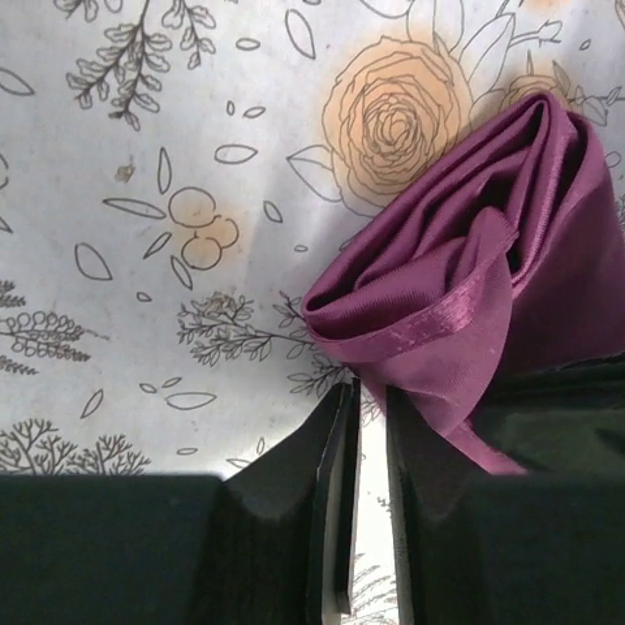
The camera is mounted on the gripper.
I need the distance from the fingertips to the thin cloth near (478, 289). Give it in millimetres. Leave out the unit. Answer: 43
